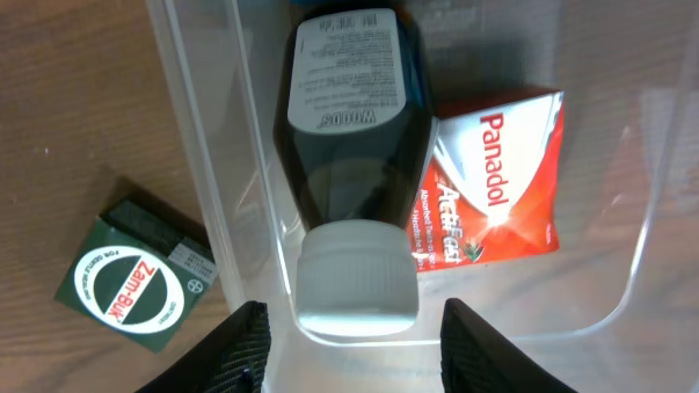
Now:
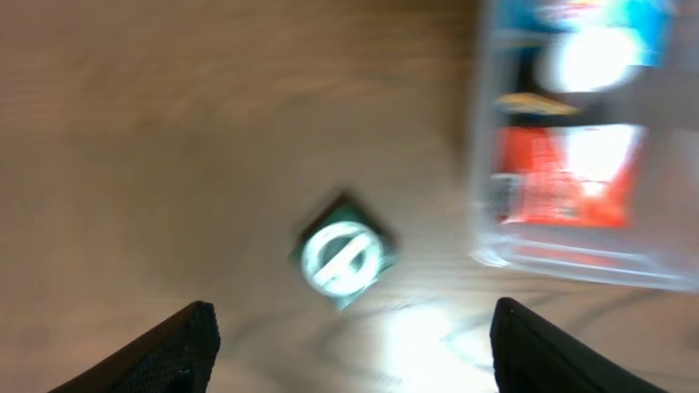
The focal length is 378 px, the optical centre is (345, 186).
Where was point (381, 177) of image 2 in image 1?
[165, 154]
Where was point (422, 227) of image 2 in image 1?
[248, 218]
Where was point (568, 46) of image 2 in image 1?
out of view
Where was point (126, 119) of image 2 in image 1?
out of view
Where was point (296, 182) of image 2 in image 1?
[39, 180]
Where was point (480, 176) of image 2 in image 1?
hidden
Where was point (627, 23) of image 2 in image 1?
out of view
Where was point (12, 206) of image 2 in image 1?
out of view
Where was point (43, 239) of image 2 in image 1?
out of view
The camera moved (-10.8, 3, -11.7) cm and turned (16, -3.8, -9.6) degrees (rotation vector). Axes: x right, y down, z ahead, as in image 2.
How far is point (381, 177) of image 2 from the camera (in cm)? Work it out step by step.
In image 1: (165, 154)
Lens distortion: small
With the camera's turn undone = (165, 154) rotated by (-16, 3.8, 9.6) degrees = (193, 232)
Parallax in x = 193 - 381 = -188 px
Pixels from centre = 193 - 345 = -152 px
Depth = (focal length · move right - pixels from centre · move ahead) / parallax = (378 · (-10.8) - (-152) · (-11.7)) / (-188) = (-4082.4 - 1778.4) / (-188) = -5860.8 / (-188) = 31.2 cm
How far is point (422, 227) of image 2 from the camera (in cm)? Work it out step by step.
In image 1: (248, 218)
Lens distortion: small
With the camera's turn undone = (248, 218) rotated by (-16, 3.8, 9.6) degrees = (256, 312)
Parallax in x = 256 - 422 = -166 px
Pixels from centre = 256 - 345 = -89 px
Depth = (focal length · move right - pixels from centre · move ahead) / parallax = (378 · (-10.8) - (-89) · (-11.7)) / (-166) = (-4082.4 - 1041.3) / (-166) = -5123.7 / (-166) = 30.9 cm
